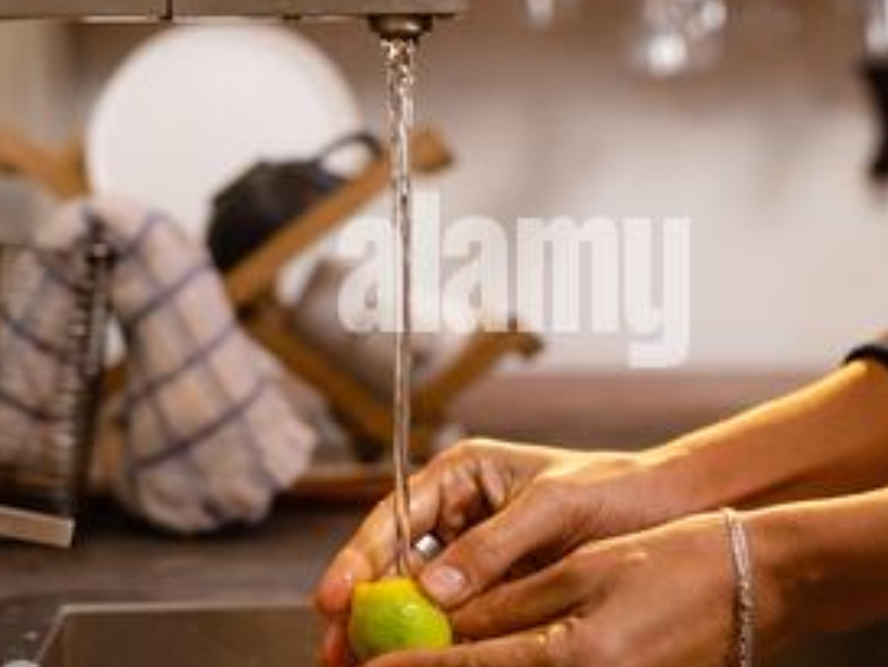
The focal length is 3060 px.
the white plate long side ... 0.20 m.
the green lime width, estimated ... 0.05 m.
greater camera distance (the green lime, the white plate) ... The white plate.
